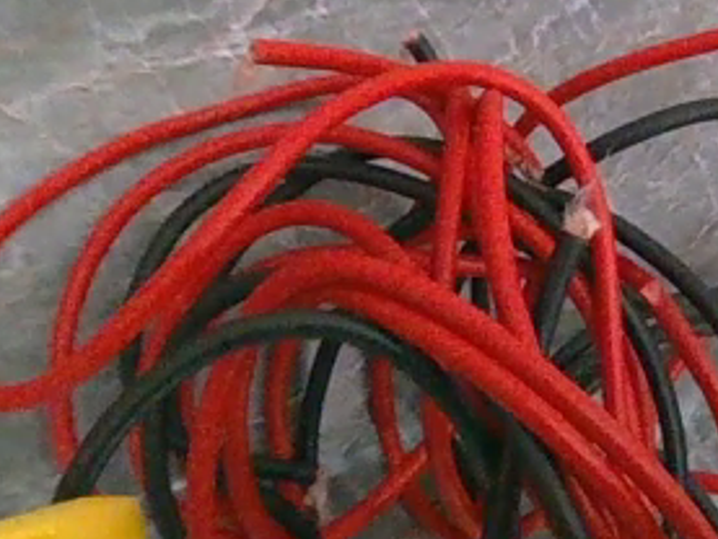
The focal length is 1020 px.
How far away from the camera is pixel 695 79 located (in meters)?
0.201

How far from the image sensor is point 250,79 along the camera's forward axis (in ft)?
0.539

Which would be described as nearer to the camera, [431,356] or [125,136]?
[431,356]

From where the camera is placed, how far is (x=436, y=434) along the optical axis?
146 millimetres

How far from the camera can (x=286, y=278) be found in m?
0.123

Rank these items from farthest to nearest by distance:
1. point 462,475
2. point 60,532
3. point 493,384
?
point 462,475, point 493,384, point 60,532

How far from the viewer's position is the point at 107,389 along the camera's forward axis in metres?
0.153

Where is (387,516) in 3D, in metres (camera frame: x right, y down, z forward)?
(0.005, 0.039, 0.168)

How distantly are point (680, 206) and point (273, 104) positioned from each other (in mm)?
85

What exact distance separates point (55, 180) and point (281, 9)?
46mm

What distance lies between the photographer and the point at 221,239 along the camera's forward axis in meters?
0.133

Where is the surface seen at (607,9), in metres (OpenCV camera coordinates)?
(0.049, -0.051, 0.194)

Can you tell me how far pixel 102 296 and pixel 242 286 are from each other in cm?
2.8

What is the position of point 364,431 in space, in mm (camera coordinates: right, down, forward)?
(1, 26, 167)

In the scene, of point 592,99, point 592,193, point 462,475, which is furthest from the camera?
point 592,99

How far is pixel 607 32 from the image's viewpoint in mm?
193

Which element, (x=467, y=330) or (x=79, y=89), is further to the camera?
(x=79, y=89)

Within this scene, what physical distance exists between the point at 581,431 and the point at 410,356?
2.2 centimetres

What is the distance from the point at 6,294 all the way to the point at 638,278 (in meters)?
0.091

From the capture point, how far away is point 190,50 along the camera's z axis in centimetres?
16.1

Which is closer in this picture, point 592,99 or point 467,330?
point 467,330

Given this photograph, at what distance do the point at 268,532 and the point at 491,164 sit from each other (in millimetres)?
61

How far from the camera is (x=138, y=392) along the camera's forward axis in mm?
121
